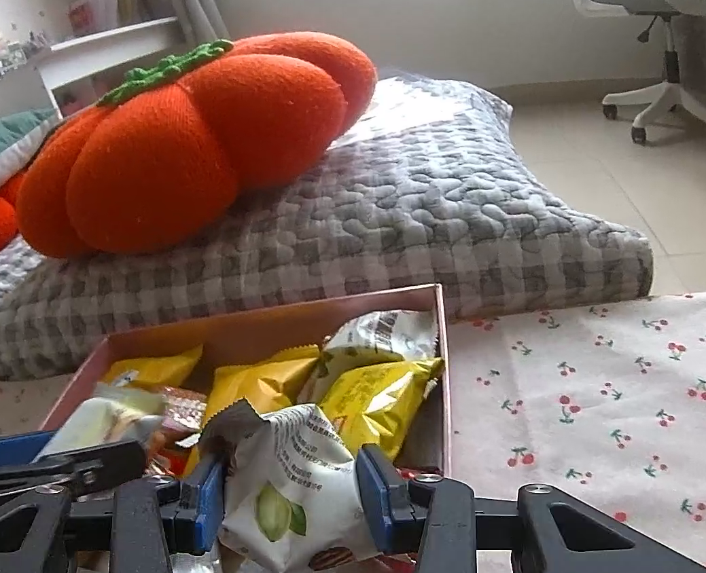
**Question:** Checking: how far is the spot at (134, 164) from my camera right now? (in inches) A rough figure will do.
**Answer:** The estimated depth of the spot at (134, 164) from the camera is 13 inches.

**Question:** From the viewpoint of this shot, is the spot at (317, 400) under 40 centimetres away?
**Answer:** yes

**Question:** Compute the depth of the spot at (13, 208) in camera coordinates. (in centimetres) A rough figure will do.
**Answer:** The spot at (13, 208) appears at a camera distance of 67 centimetres.

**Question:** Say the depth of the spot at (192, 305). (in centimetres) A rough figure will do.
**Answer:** The spot at (192, 305) is at a depth of 37 centimetres.

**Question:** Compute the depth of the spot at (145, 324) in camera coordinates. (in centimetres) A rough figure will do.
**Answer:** The estimated depth of the spot at (145, 324) from the camera is 38 centimetres.

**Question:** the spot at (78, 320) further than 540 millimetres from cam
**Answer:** no

